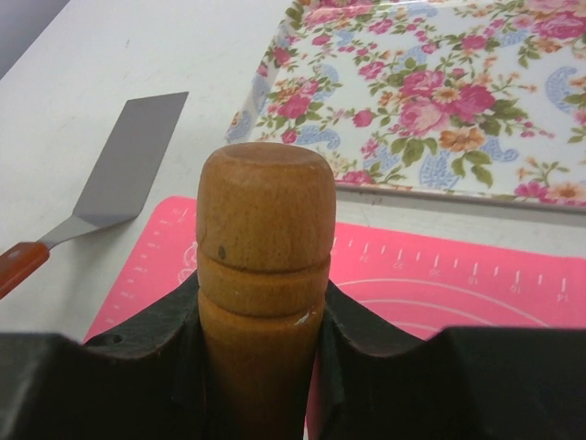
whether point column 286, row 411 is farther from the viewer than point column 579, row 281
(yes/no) No.
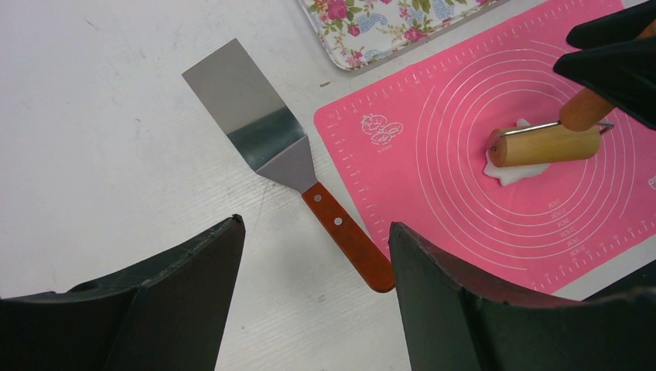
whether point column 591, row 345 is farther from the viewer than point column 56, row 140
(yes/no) No.
